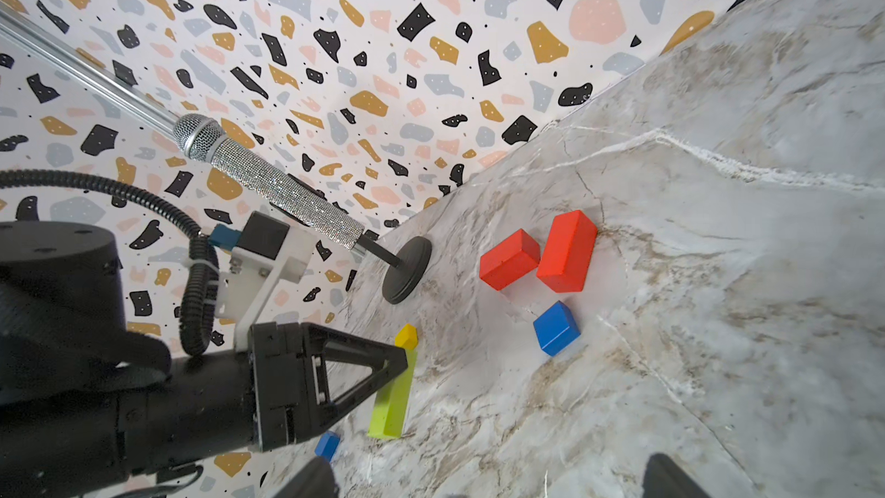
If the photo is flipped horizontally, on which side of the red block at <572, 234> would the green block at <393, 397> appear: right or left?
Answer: right
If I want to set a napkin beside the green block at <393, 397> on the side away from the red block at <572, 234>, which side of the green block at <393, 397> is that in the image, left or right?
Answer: left
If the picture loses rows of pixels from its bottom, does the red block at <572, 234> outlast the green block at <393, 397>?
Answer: yes
